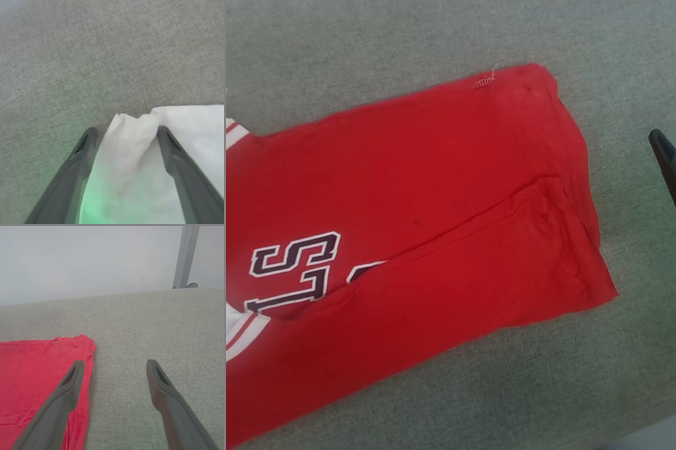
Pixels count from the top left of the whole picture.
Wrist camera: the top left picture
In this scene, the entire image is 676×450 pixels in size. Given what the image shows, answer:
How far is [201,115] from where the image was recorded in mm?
101

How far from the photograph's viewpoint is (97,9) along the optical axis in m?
0.124

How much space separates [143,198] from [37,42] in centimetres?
14.8

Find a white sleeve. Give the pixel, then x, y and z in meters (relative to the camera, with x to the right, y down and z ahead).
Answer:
[210,139], at (0.068, 0.020, 0.100)

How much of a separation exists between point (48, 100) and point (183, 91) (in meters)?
0.104

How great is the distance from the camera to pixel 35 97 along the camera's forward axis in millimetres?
127

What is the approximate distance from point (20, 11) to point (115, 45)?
9.4 cm

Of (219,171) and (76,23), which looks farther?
(76,23)

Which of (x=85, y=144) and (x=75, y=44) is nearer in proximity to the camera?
(x=85, y=144)

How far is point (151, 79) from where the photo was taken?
0.368 ft

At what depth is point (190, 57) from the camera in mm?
108

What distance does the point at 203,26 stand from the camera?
0.108 meters

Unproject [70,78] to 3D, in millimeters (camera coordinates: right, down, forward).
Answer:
(-32, -27, 123)

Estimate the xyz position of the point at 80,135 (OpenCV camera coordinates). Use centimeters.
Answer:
(-2.4, 1.8, 11.9)

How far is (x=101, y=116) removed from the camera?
11.7 centimetres

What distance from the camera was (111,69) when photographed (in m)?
0.118

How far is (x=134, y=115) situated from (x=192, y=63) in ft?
0.192
